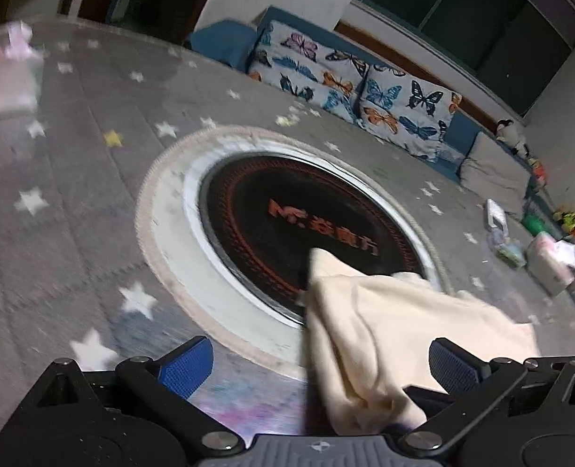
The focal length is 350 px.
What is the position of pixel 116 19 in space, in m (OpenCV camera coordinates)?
(-1.661, -2.023, 2.563)

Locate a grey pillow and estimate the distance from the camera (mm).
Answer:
[494,167], 2080 mm

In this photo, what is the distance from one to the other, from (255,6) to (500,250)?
1.97 metres

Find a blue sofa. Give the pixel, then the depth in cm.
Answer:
[231,37], 130.4 cm

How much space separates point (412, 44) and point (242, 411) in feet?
8.98

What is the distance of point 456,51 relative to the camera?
8.078 ft

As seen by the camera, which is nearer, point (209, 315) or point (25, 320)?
point (25, 320)

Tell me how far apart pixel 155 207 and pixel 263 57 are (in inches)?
64.91

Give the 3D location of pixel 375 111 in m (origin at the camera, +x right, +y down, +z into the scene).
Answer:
(0.486, -0.700, 1.864)

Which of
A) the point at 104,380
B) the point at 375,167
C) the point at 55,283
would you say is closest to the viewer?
the point at 104,380

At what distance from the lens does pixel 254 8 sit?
5.833ft

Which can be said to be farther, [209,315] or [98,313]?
[209,315]

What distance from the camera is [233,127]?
1.276 ft

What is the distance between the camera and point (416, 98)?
6.124ft

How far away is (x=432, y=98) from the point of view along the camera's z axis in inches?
73.67

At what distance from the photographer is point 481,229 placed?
53.4cm

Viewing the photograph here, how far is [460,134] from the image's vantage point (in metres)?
2.06

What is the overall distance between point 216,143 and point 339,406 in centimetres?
27.7

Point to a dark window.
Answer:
[475, 14]

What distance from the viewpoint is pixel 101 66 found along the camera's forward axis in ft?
1.22
